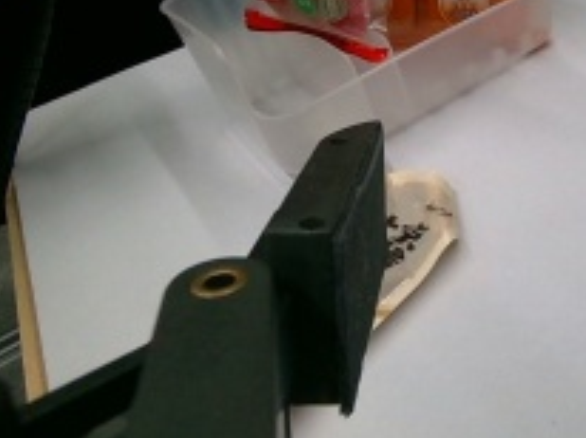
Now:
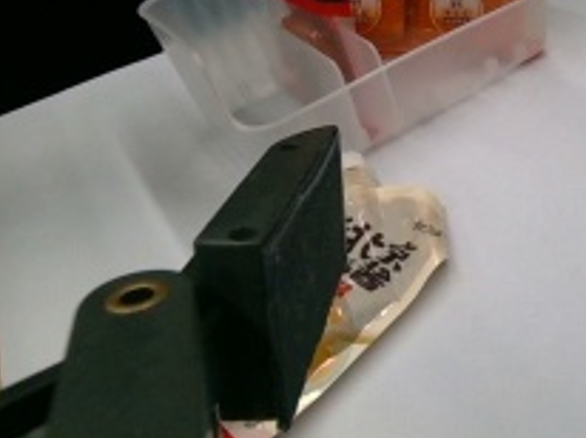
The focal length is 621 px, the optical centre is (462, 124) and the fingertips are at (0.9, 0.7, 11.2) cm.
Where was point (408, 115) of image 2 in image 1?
[418, 104]
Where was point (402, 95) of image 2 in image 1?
[413, 85]
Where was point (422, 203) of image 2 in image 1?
[434, 187]
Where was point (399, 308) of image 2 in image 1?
[413, 284]
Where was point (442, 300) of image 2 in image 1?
[452, 276]
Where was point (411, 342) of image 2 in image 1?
[424, 315]
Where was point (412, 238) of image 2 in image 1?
[424, 219]
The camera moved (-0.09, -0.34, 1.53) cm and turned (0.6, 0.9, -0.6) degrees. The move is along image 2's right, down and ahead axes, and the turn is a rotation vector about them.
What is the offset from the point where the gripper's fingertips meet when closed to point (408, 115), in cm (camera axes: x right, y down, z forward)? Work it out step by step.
Match in image 1: (418, 104)
Lens distortion: small
Without the rotation = (418, 104) rotated by (-0.6, -0.9, 0.6) degrees = (408, 110)
Disparity in y = 110 - 115 = -5 px, too small to triangulate
Depth by eye ≈ 37.0 cm
Right of the camera = (x - centre x) × depth / focal length = (408 - 462) × 37.0 / 621 = -3.2 cm
Down from the camera = (y - centre y) × depth / focal length = (115 - 124) × 37.0 / 621 = -0.5 cm
Offset = (right, down, depth) - fingertips = (-3.2, -0.5, 37.0) - (0.9, 0.7, 11.2) = (-4.1, -1.2, 25.8) cm
Would closing now pinch that exact spot? no
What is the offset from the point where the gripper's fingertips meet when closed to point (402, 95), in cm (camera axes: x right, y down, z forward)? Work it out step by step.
Match in image 1: (413, 85)
Lens distortion: small
Without the rotation = (413, 85) rotated by (-0.6, -0.9, 0.6) degrees = (404, 91)
Disparity in y = 91 - 95 = -4 px, too small to triangulate
Depth by eye ≈ 35.9 cm
Right of the camera = (x - centre x) × depth / focal length = (402 - 462) × 35.9 / 621 = -3.5 cm
Down from the camera = (y - centre y) × depth / focal length = (95 - 124) × 35.9 / 621 = -1.7 cm
Offset = (right, down, depth) - fingertips = (-3.5, -1.7, 35.9) - (0.9, 0.7, 11.2) = (-4.4, -2.4, 24.7) cm
Would closing now pinch that exact spot? no
